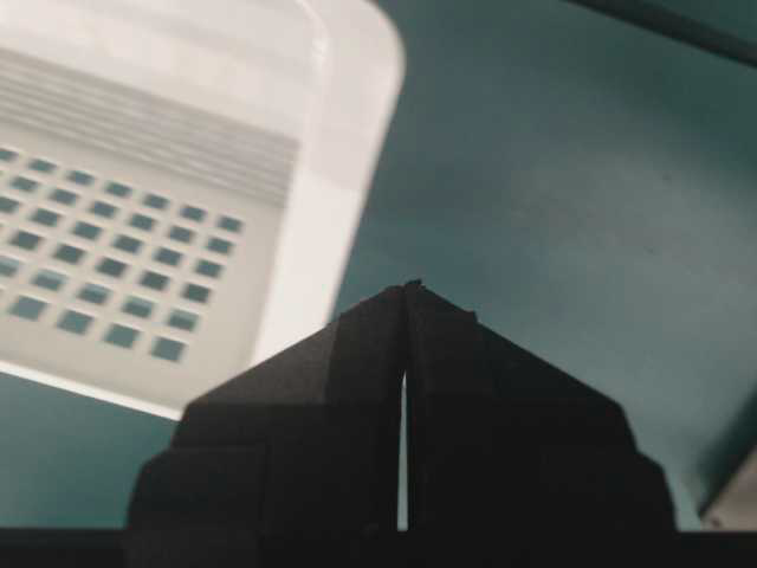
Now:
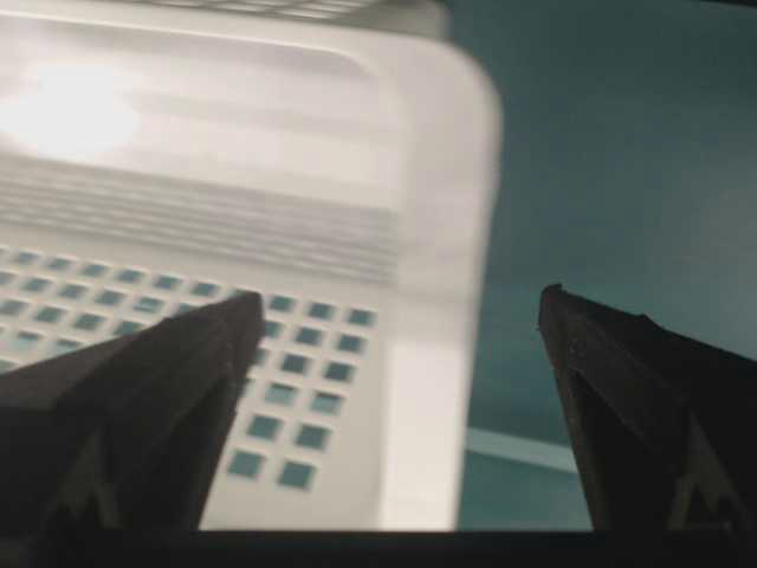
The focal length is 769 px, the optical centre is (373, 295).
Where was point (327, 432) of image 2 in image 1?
[196, 318]
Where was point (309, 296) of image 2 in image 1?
[183, 198]
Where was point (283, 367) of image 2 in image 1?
[157, 258]
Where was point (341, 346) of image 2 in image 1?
[212, 247]
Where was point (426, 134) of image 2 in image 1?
[344, 71]
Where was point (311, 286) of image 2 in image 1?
[185, 190]
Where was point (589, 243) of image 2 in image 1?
[436, 187]
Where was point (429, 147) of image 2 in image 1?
[345, 82]
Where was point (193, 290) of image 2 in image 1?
[69, 177]
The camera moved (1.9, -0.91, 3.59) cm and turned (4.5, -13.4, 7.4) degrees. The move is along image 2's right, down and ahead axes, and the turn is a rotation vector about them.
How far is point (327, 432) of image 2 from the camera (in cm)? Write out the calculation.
Same point in image 1: (196, 318)
Lens distortion: small
Corrected for the turn = (196, 318) rotated by (-4.5, 13.4, -7.4) degrees = (386, 388)
Parallax in x = 386 - 327 = 59 px
Pixels from centre = 386 - 373 = 13 px
Depth = (focal length * move right - pixels from centre * move ahead) / parallax = (769 * 1.9 - 13 * 3.59) / 59 = (1461.1 - 46.67) / 59 = 1414.43 / 59 = 24.0 cm
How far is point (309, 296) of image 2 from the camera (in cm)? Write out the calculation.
Same point in image 1: (183, 198)
Lens distortion: small
Corrected for the turn = (183, 198) rotated by (-4.5, 13.4, -7.4) degrees = (360, 274)
Parallax in x = 360 - 309 = 51 px
Pixels from centre = 360 - 373 = -13 px
Depth = (focal length * move right - pixels from centre * move ahead) / parallax = (769 * 1.9 - (-13) * 3.59) / 51 = (1461.1 - (-46.67)) / 51 = 1507.77 / 51 = 29.6 cm
